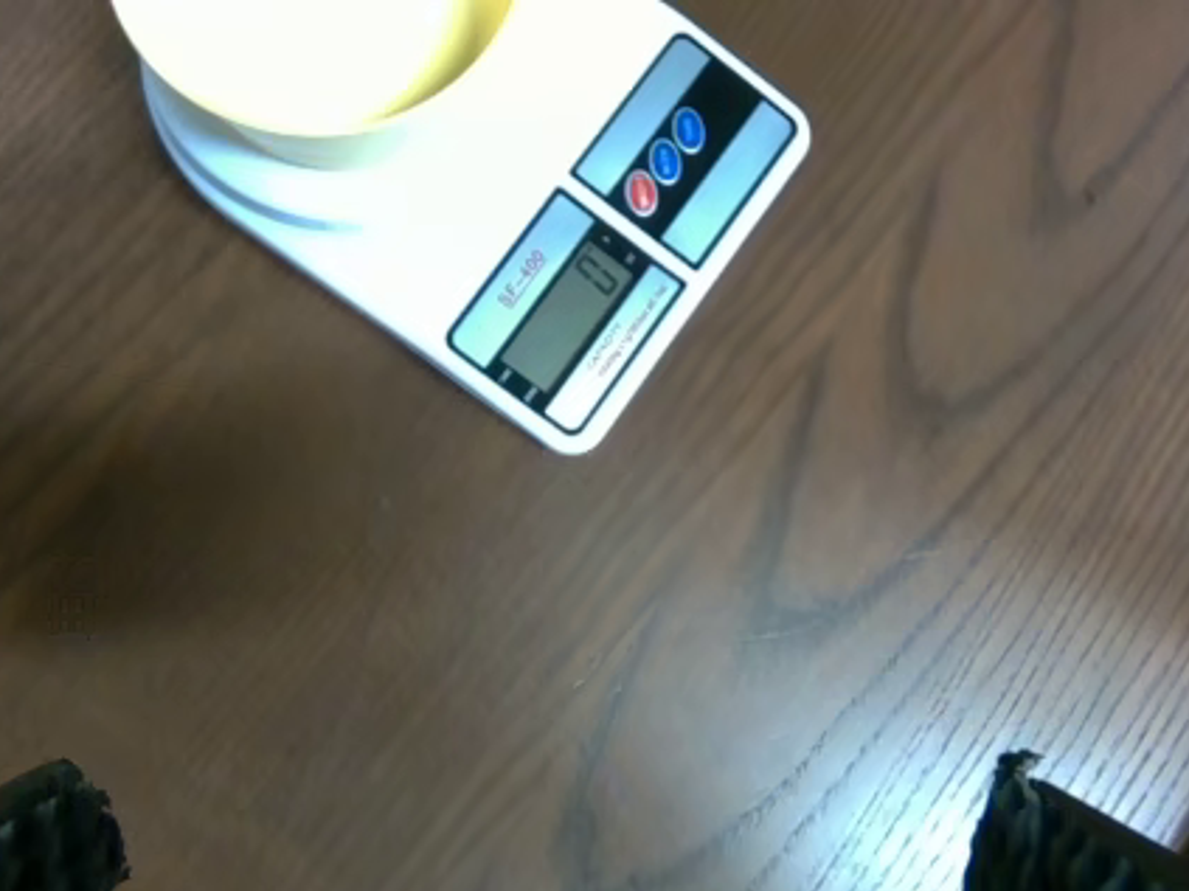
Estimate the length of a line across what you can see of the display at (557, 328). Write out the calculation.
Physical size ≈ 5.1 cm
Edges: (523, 374), (611, 257)
Size in pixels = √((611 − 523)² + (374 − 257)²) = 146 px
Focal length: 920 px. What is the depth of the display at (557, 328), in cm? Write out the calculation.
Distance from the camera = focal length × physical size / size in pixels = 920 × 5.1 / 146 = 32.1 cm
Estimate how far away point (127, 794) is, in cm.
30.3
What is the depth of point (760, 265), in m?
0.332
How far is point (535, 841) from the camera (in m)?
0.305
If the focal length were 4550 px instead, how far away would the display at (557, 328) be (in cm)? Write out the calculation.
Distance from the camera = focal length × physical size / size in pixels = 4550 × 5.1 / 146 = 158.9 cm
